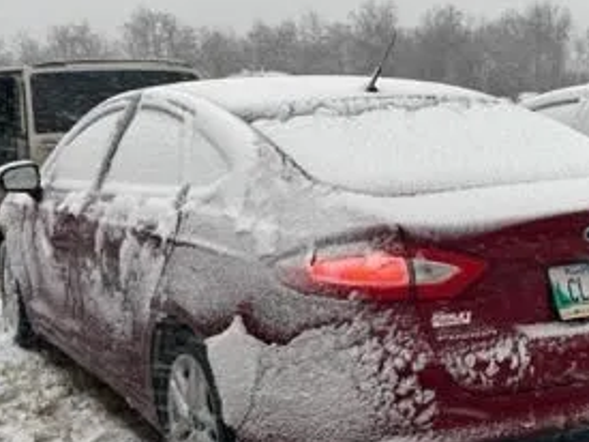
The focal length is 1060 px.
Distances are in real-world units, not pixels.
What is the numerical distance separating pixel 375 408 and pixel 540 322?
0.51 m

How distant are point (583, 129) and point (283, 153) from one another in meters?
2.87

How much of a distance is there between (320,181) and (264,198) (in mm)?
185

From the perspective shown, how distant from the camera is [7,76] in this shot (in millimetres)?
9537

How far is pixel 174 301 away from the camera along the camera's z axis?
3.53m

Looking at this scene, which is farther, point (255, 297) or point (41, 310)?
point (41, 310)

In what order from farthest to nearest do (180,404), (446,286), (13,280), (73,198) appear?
(13,280)
(73,198)
(180,404)
(446,286)

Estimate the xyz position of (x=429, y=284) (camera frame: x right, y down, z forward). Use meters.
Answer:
(0.35, 0.17, 2.76)

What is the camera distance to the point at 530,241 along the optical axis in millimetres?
2849

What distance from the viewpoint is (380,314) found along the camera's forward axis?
276cm

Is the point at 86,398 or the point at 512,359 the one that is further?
the point at 86,398

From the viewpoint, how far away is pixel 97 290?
4.31 metres

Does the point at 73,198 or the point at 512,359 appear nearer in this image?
the point at 512,359

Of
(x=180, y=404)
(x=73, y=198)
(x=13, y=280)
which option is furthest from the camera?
(x=13, y=280)

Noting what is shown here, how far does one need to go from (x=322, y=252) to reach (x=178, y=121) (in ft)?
4.42

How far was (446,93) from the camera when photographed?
13.6 feet

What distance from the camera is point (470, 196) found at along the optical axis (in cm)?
305

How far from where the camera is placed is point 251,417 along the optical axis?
3.10 m

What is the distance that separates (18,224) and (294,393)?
3.09m

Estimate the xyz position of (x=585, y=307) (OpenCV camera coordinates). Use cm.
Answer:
(81, 24, 291)

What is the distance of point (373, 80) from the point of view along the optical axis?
13.5 feet

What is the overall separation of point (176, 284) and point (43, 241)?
177 centimetres

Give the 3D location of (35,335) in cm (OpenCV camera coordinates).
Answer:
(-141, 63, 586)
